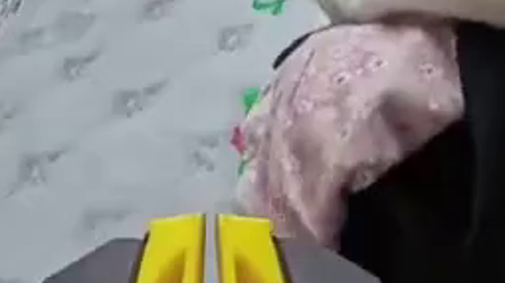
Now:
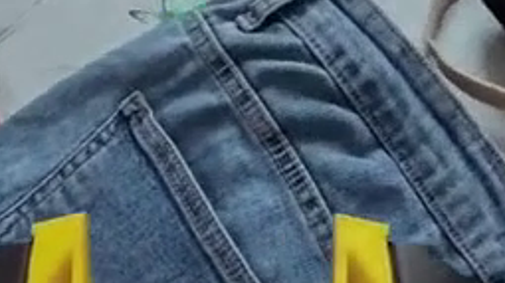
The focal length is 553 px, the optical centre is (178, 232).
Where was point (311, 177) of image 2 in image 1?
out of view
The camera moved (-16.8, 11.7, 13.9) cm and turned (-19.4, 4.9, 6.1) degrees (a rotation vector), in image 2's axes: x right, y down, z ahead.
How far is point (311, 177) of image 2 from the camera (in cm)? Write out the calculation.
Same point in image 1: out of view, so can't triangulate
Depth: about 28.4 cm
